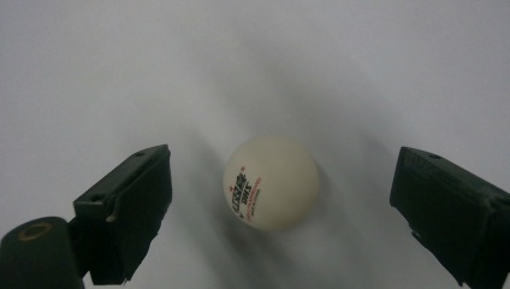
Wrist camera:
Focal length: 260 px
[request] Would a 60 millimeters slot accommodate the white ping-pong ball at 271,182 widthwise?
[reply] Yep.
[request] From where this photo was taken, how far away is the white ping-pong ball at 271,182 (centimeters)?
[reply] 9.6
